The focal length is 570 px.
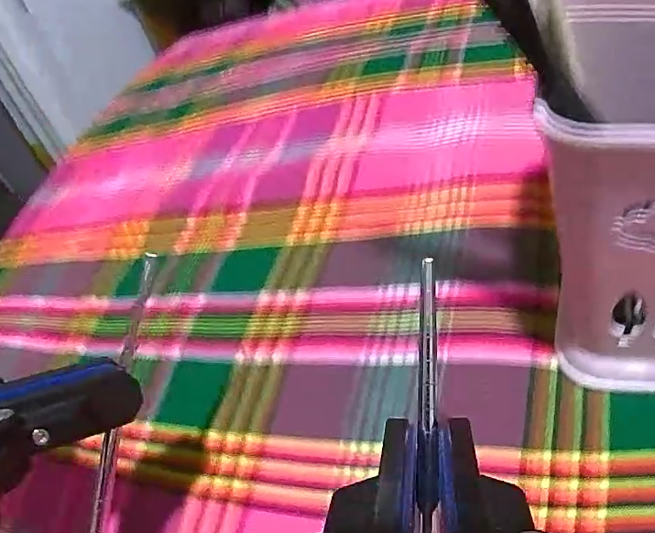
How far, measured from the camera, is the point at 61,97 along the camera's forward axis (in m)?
1.246

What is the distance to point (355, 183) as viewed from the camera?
1.051 feet

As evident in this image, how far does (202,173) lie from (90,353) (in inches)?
5.97

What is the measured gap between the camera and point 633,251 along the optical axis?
143 mm

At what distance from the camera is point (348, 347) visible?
0.245 meters

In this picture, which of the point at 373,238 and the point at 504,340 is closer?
the point at 504,340

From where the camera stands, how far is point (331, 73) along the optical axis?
0.433 m

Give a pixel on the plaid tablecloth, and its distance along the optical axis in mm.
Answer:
(278,195), 340 mm

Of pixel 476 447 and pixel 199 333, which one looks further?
pixel 199 333

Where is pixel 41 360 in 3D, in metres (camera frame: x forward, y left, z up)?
(0.324, 0.184, -0.056)

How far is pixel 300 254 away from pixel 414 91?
0.152 m

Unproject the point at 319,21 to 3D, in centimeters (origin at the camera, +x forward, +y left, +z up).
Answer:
(54.2, 1.5, 25.0)

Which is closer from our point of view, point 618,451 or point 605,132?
point 605,132

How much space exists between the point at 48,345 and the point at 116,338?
6.5cm

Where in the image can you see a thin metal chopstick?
(137, 305)

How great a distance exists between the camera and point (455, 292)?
0.242 metres

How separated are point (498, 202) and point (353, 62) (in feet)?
0.721

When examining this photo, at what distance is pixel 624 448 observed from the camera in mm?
168

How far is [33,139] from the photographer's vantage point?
1366 millimetres
